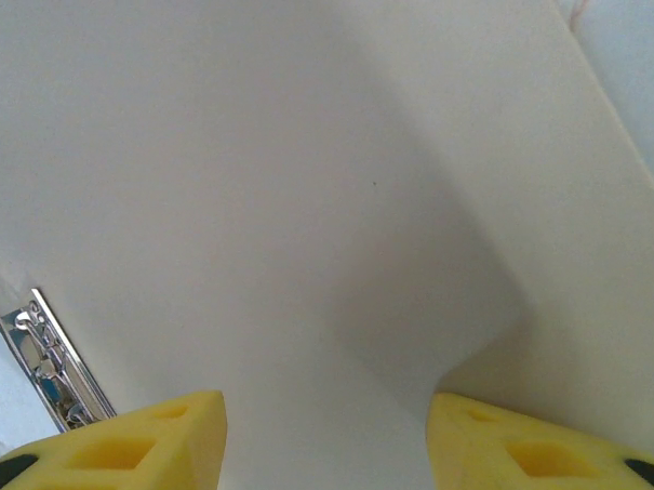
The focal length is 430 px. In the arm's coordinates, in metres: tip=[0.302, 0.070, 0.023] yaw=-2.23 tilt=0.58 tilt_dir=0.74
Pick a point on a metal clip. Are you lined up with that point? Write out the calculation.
Metal clip: pixel (67, 388)
Going straight down, the gripper lands at: (351, 385)
Error right in the image: about -0.143 m
Error up in the image: about -0.060 m
Image right, in the arm's axes = (cos(yaw), sin(yaw)) = (cos(-2.23), sin(-2.23)) = (-0.612, -0.790)
Image up, in the arm's axes = (-sin(yaw), cos(yaw)) = (0.790, -0.612)
Move = error right * image right + error up * image up = -0.143 * (-0.612, -0.790) + (-0.060) * (0.790, -0.612) = (0.040, 0.150) m
Goal = tip + move = (0.302, 0.070) + (0.040, 0.150) = (0.342, 0.220) m
Distance to move = sqrt(0.040^2 + 0.150^2) = 0.155 m
Lined up (within 0.02 m)? 0.155 >= 0.02, so no
